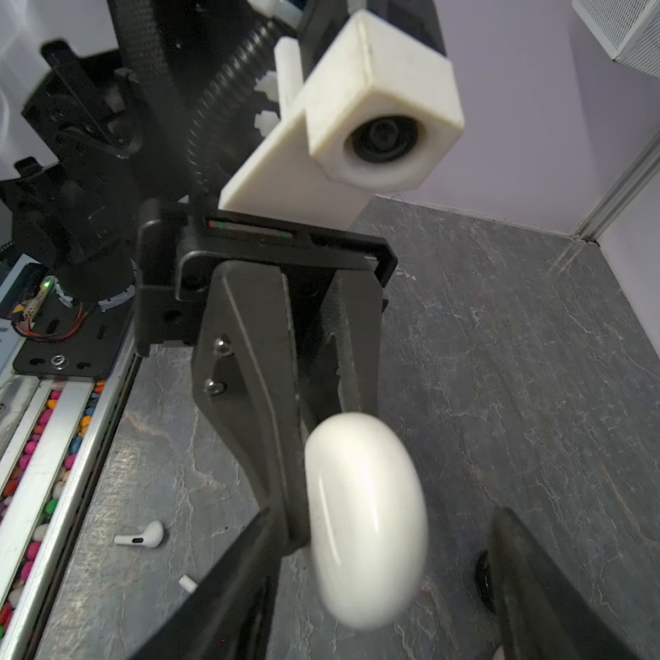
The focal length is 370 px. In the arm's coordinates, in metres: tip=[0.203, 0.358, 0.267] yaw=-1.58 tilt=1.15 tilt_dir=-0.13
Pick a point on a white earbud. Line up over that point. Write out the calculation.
White earbud: pixel (149, 537)
Going straight down, the gripper lands at: (380, 528)
Offset right in the picture ≈ -0.107 m
Offset up in the picture ≈ 0.033 m (measured parallel to the ground, though from here the point appears below the landing spot)
Picture right, in the arm's axes = (cos(yaw), sin(yaw)) = (cos(-1.58), sin(-1.58)) = (-0.009, -1.000)
Picture up, in the arm's axes = (-sin(yaw), cos(yaw)) = (1.000, -0.009)
Move = offset right × picture right + offset up × picture up = -0.107 × (-0.009, -1.000) + 0.033 × (1.000, -0.009) = (0.034, 0.107) m
Target = tip + move = (0.203, 0.358) + (0.034, 0.107) = (0.237, 0.465) m
Length of the move = √(0.034² + 0.107²) = 0.112 m
Already lined up (within 0.02 m)? 0.112 ≥ 0.02, so no
